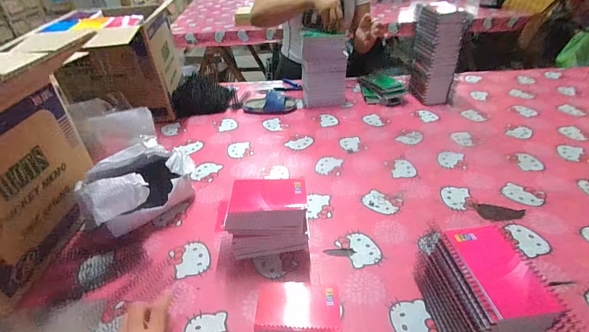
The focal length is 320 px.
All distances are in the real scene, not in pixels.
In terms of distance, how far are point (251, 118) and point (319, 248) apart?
57.7 centimetres

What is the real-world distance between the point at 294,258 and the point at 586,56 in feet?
6.784

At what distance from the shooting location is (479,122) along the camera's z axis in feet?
3.238

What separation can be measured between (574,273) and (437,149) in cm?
40.9

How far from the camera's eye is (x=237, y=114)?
42.63 inches

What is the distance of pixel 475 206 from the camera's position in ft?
2.294

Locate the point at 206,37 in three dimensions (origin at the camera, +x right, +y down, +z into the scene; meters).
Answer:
(-0.565, -0.825, 2.067)

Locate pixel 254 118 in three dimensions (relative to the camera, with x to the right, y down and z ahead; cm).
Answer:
(-13.3, -15.5, 105.8)

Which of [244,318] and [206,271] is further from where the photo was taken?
[206,271]

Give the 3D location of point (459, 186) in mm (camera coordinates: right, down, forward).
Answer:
(389, 49, 757)

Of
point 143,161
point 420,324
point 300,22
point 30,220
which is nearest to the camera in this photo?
point 420,324

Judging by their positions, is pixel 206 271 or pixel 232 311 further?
pixel 206 271

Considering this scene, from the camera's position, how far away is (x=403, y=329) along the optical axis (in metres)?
0.491

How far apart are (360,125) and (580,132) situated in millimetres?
636

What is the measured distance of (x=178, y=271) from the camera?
584 millimetres

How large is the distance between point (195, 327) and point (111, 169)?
36.6 centimetres

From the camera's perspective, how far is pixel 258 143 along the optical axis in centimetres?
93.6

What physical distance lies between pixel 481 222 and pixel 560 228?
0.151 metres

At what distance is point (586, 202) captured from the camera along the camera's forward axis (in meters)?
0.712

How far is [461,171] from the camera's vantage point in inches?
31.65

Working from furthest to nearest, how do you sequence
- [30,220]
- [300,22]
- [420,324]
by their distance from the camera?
[300,22]
[30,220]
[420,324]

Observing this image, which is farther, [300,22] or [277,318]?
[300,22]

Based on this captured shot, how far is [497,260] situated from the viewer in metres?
0.431
